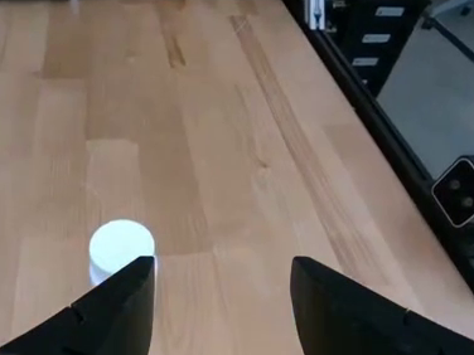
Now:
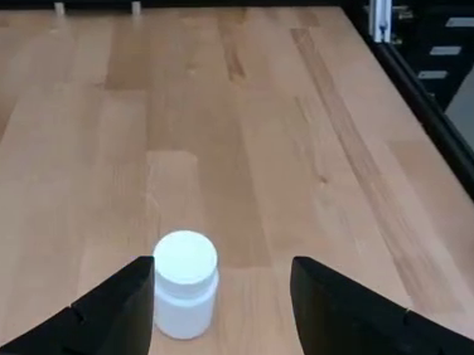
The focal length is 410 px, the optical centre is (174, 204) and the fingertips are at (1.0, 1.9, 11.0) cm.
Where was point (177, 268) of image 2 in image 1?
[114, 257]
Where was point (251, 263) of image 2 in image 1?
[192, 249]
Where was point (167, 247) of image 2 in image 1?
[104, 236]
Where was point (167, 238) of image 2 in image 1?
[104, 227]
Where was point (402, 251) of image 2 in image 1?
[337, 230]
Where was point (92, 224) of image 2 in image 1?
[29, 216]
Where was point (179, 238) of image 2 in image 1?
[117, 227]
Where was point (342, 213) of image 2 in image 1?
[280, 196]
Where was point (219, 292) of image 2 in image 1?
[161, 279]
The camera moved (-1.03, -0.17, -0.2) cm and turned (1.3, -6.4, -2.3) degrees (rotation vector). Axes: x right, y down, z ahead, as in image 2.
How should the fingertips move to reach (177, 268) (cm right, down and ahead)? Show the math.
Match in image 1: (114, 257)
Lens distortion: small
Corrected for the turn = (114, 257) rotated by (-1.3, 6.4, 2.3) degrees = (158, 264)
Parallax in x = 158 - 177 = -19 px
Pixels from centre = 158 - 174 = -16 px
Depth = (focal length · move right - pixels from centre · move ahead) / parallax = (410 · (-1.03) - (-16) · (-0.2)) / (-19) = (-422.3 - 3.2) / (-19) = -425.5 / (-19) = 22.4 cm
Right of the camera = (x - centre x) · depth / focal length = (177 - 174) · 22.4 / 410 = 0.2 cm
Down from the camera = (y - centre y) · depth / focal length = (268 - 204) · 22.4 / 410 = 3.5 cm
From the fingertips = (right, down, depth) - fingertips = (0.2, 3.5, 22.4) - (1.0, 1.9, 11.0) = (-0.8, 1.6, 11.4) cm
Between the fingers? no
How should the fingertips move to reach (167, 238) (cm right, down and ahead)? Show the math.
Match in image 1: (104, 227)
Lens distortion: small
Corrected for the turn = (104, 227) rotated by (-1.3, 6.4, 2.3) degrees = (149, 234)
Parallax in x = 149 - 167 = -18 px
Pixels from centre = 149 - 174 = -25 px
Depth = (focal length · move right - pixels from centre · move ahead) / parallax = (410 · (-1.03) - (-25) · (-0.2)) / (-18) = (-422.3 - 5) / (-18) = -427.3 / (-18) = 23.7 cm
Right of the camera = (x - centre x) · depth / focal length = (167 - 174) · 23.7 / 410 = -0.4 cm
Down from the camera = (y - centre y) · depth / focal length = (238 - 204) · 23.7 / 410 = 2.0 cm
From the fingertips = (right, down, depth) - fingertips = (-0.4, 2.0, 23.7) - (1.0, 1.9, 11.0) = (-1.4, 0.1, 12.7) cm
Between the fingers? no
